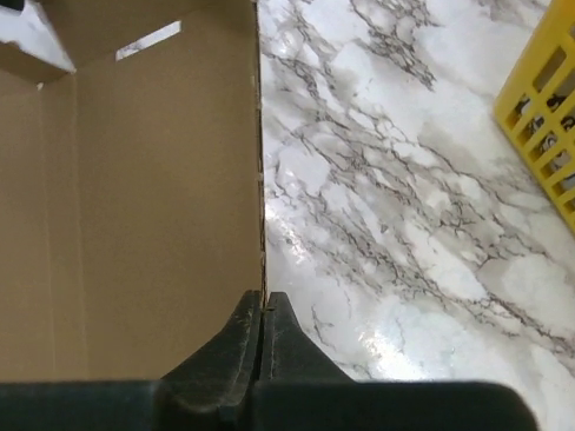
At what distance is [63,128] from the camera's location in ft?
0.774

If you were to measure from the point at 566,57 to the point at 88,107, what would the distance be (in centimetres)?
24.9

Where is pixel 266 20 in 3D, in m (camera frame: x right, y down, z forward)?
(-0.017, -0.157, 0.382)

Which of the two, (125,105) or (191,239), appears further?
(125,105)

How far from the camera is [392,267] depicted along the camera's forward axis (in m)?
0.332

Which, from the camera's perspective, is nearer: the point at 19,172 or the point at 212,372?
the point at 212,372

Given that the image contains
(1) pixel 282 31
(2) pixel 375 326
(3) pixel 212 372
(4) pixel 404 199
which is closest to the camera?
(3) pixel 212 372

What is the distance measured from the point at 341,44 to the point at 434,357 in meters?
0.249

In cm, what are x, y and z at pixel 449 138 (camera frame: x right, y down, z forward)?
(12.3, -5.8, 35.5)

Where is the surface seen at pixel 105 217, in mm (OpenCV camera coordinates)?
(-86, 1, 217)

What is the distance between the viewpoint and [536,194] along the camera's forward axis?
1.125ft

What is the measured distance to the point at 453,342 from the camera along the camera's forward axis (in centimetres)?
31.8

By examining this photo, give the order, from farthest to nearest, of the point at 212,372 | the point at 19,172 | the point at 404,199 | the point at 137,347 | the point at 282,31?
the point at 282,31
the point at 404,199
the point at 19,172
the point at 137,347
the point at 212,372

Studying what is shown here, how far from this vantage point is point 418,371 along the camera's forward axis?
0.314 m

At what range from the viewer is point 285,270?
0.333 m

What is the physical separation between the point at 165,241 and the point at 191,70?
0.069m

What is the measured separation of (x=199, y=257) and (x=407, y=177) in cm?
21.3

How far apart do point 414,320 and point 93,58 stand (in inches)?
10.04

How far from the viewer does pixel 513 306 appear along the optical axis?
0.324 m

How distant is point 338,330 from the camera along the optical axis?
322 millimetres

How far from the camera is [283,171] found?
1.151 feet

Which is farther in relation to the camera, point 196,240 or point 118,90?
point 118,90

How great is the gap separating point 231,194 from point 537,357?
265 millimetres
